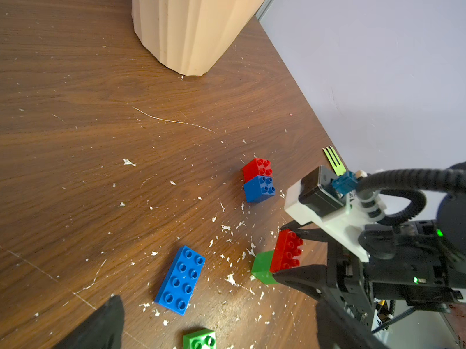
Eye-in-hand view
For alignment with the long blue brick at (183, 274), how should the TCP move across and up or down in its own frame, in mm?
Left: 39 millimetres; down: 96 millimetres.
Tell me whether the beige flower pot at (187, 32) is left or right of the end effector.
Left.
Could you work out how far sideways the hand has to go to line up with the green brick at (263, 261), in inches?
Right: 2.6 inches.
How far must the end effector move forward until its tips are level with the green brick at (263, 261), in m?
About 0.149 metres.
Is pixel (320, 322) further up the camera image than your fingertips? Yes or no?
No.
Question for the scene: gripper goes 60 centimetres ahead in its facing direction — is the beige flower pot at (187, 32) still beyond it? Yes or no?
No.
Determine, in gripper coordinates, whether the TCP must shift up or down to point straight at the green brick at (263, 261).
Down.
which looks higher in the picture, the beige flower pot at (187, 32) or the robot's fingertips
The beige flower pot at (187, 32).
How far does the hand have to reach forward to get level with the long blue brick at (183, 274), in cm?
About 9.5 centimetres.
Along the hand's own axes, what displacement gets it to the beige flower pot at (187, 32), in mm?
Left: 44 millimetres; up: 146 millimetres; forward: 284 millimetres.
